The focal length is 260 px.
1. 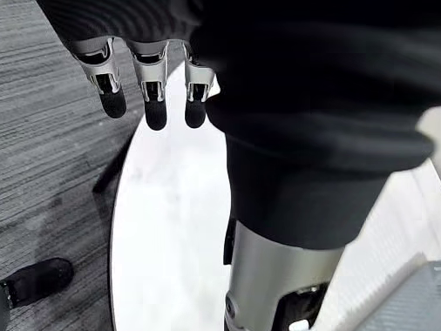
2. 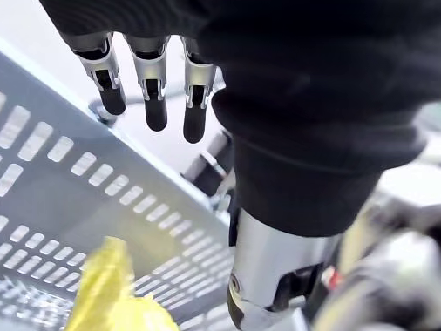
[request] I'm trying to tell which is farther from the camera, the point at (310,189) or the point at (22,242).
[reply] the point at (22,242)
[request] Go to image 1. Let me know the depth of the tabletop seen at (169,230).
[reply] 0.276 metres
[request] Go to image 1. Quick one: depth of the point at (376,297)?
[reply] 0.419 metres
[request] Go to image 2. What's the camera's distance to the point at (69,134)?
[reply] 0.161 metres
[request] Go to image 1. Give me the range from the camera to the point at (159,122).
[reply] 0.197 metres
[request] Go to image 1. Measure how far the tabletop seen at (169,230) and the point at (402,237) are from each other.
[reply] 0.438 metres
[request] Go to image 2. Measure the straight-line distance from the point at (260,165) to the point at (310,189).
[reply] 0.017 metres
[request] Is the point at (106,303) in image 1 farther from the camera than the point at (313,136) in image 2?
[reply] yes
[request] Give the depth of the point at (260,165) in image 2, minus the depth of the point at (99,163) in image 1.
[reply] -0.591 metres
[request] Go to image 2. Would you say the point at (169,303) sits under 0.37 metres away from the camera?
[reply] yes
